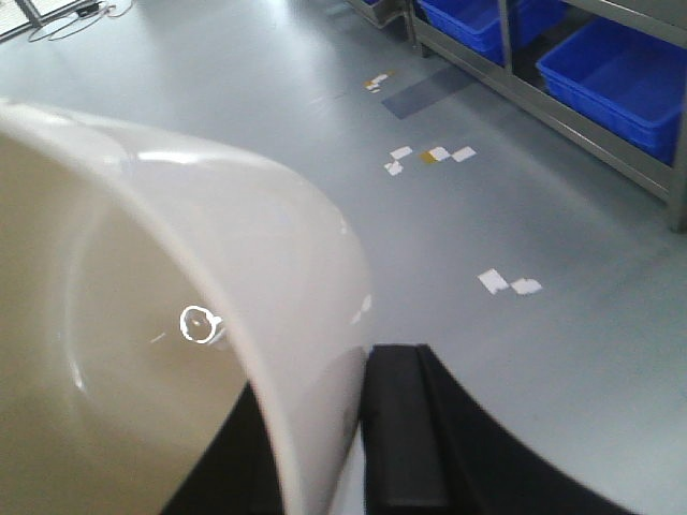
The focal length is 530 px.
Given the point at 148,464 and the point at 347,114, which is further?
the point at 347,114

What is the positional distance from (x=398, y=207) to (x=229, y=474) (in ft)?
4.985

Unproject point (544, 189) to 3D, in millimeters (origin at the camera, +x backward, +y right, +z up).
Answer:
(-1454, 558, 136)

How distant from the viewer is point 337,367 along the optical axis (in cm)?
10.3

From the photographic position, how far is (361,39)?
7.820 feet

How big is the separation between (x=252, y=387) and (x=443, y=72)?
2.064 metres

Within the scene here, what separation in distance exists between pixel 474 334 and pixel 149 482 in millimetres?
1120

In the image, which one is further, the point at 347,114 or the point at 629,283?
the point at 347,114

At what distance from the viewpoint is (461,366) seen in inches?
46.24

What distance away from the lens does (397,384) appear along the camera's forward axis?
0.105 m

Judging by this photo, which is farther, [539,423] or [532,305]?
[532,305]

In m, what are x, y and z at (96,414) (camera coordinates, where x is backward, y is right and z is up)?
(-0.175, -0.080, -0.058)

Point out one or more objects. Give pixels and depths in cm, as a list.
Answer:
- white bin (247, 235): 10.1 cm

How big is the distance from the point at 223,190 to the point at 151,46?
3331mm

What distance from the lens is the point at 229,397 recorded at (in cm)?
17.8

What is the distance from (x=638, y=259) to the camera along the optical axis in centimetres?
122.3

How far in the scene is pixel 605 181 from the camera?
1.406 m

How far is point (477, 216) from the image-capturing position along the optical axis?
4.794 ft
